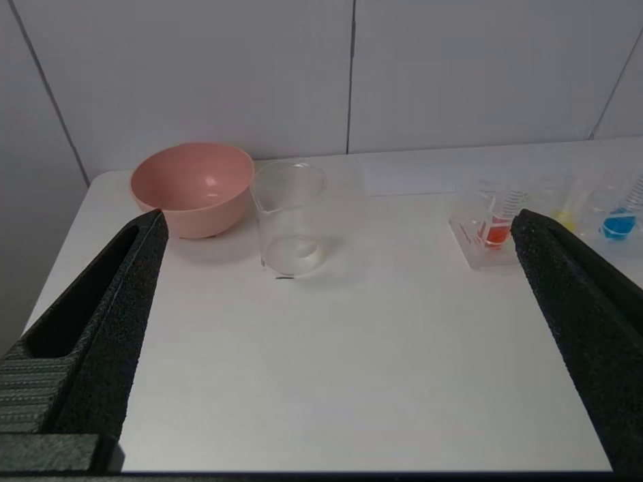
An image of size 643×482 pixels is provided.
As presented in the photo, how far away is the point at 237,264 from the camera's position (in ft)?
1.65

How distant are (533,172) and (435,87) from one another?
180 mm

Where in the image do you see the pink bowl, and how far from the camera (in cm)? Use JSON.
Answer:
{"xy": [193, 185], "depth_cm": 57.7}

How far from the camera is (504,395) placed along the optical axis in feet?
1.29

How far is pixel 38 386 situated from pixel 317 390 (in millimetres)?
352

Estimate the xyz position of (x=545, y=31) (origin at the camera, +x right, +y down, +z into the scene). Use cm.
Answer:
(29.4, -27.5, 58.1)

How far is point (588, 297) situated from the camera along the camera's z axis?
0.09 metres

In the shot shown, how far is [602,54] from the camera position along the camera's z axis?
0.61 m

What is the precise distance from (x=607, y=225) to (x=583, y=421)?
0.24m

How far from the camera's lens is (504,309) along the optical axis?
45.8 centimetres

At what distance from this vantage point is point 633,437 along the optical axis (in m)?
0.08

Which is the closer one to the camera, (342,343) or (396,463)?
(396,463)

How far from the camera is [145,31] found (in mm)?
526

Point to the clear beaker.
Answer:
[290,219]

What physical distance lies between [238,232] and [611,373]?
0.49 metres

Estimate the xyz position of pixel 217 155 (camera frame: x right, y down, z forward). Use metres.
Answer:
(-0.137, -0.113, 0.575)

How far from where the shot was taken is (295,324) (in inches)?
17.59

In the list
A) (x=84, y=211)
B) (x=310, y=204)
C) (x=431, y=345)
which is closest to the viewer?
(x=431, y=345)
